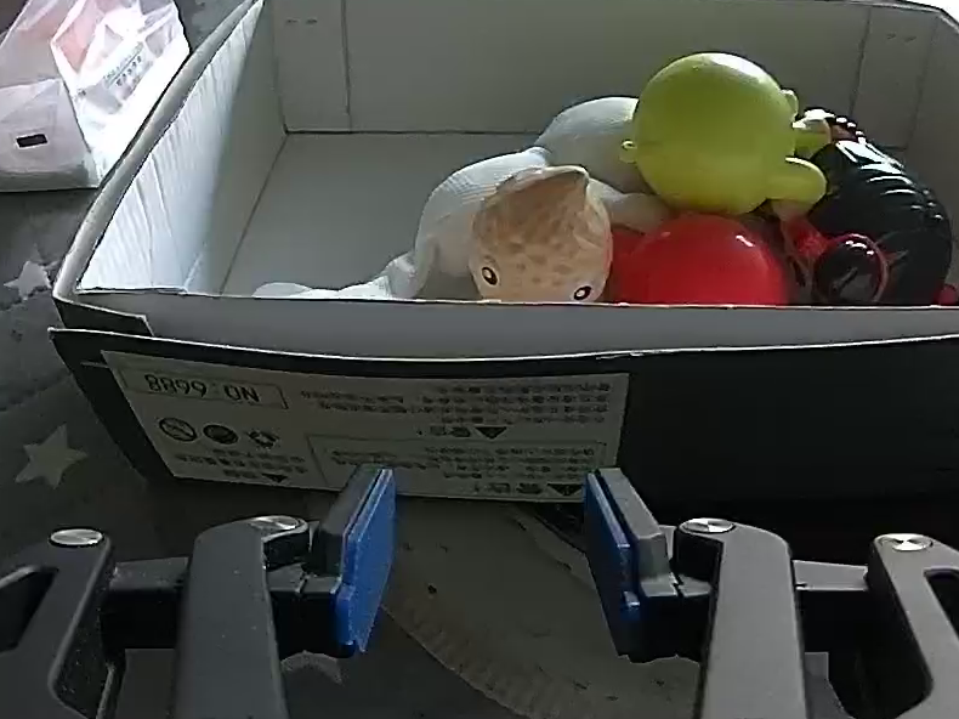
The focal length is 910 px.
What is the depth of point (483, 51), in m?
0.347
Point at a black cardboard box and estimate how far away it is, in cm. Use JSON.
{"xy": [849, 401], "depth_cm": 19.2}
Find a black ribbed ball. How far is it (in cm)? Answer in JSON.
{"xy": [878, 222], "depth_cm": 24.7}
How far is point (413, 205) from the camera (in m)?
0.332
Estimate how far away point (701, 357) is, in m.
0.181
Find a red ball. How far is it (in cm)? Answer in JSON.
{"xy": [697, 266], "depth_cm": 23.7}
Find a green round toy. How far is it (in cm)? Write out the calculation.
Pixel: (710, 134)
Edges: (717, 214), (738, 55)
Apparent span = √((738 - 717)² + (214 - 55)²) = 160 px
Real span ≈ 4.7 cm
Depth = focal length × real span / apparent span = 910 × 4.7 / 160 = 26.7 cm
